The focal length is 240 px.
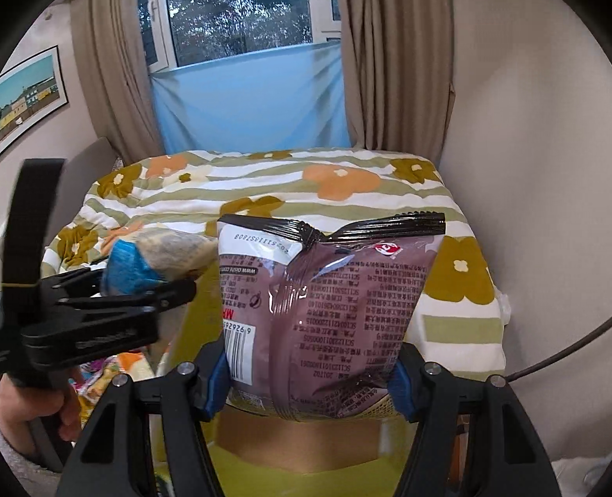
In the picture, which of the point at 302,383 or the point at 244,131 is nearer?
the point at 302,383

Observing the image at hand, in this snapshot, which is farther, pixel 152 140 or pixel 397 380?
pixel 152 140

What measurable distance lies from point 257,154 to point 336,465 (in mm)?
1316

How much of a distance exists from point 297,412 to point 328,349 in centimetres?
3.5

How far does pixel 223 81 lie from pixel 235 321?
1.536 metres

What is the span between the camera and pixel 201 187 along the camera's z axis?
977 mm

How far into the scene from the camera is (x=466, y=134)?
84.1cm

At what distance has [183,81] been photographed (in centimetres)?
109.3

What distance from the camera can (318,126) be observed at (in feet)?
4.363

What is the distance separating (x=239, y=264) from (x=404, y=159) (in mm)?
1186

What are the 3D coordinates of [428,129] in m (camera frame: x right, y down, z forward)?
(0.671, -0.668, 1.086)

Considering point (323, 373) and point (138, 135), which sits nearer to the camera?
point (323, 373)

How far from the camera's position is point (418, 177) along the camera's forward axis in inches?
36.83

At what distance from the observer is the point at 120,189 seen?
982 mm

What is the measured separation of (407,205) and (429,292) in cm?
36.1

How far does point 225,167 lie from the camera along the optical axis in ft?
3.556

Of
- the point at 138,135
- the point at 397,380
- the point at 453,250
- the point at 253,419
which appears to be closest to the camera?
the point at 397,380

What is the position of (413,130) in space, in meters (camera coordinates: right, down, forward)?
(0.610, -0.681, 1.159)

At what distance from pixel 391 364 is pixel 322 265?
4.8cm

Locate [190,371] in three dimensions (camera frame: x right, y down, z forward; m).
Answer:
(-0.042, 0.044, 0.070)

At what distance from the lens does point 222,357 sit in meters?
0.084

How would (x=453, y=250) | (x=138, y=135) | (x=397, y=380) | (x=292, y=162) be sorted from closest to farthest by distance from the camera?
1. (x=397, y=380)
2. (x=453, y=250)
3. (x=292, y=162)
4. (x=138, y=135)

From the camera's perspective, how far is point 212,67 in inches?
41.29
